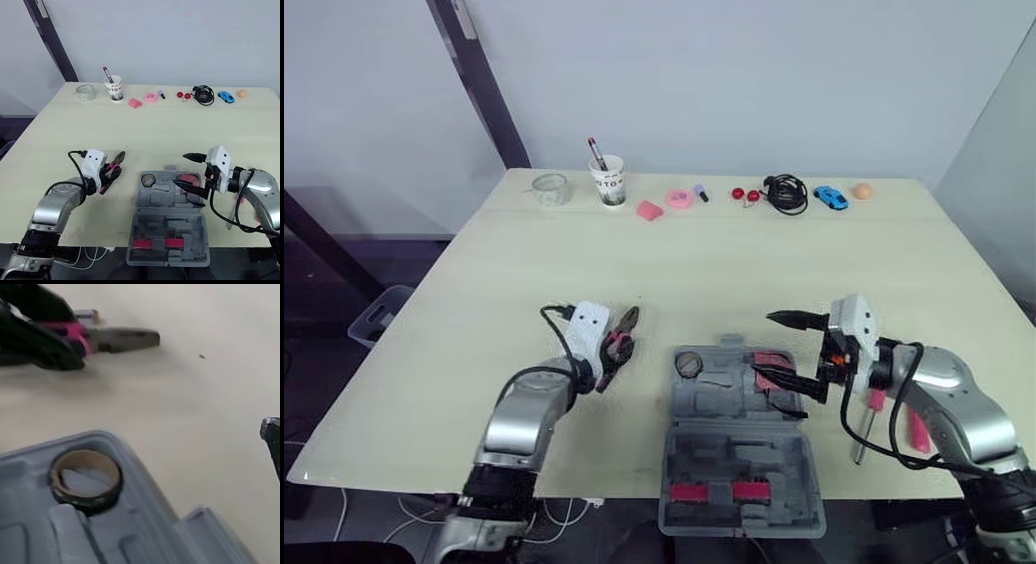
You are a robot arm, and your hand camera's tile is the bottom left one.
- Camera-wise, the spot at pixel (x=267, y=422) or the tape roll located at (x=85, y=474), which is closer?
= spot at pixel (x=267, y=422)
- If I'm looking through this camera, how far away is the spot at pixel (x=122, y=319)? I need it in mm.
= 423
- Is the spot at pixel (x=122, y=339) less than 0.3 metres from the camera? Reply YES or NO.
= NO.
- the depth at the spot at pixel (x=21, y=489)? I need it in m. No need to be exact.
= 0.26
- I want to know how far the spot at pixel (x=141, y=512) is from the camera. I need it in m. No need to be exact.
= 0.25
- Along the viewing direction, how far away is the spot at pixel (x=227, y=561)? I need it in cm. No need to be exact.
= 22
